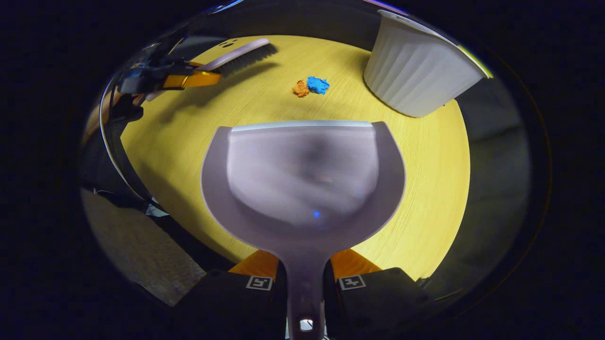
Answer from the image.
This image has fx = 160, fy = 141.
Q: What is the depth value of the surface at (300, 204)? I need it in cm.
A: I'd say 16.6 cm.
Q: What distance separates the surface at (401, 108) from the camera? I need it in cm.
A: It's about 22.8 cm away.
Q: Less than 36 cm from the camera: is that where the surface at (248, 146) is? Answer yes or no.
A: Yes.
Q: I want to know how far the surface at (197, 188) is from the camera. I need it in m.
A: That's 0.213 m.
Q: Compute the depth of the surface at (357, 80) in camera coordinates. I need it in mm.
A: 268 mm.
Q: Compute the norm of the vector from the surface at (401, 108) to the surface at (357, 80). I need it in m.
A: It's about 0.126 m.
